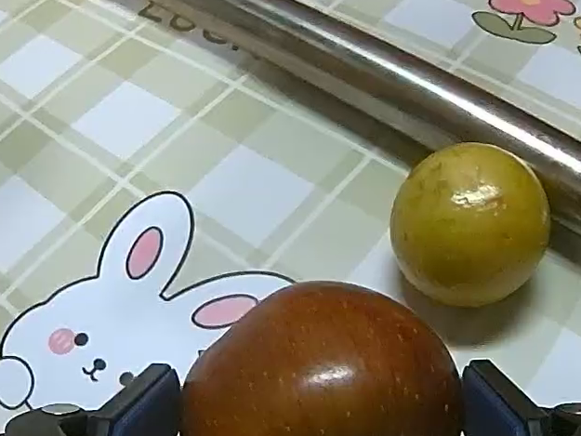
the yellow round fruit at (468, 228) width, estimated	1.8 inches
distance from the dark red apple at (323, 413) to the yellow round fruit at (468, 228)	3.4 inches
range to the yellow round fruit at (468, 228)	7.5 inches
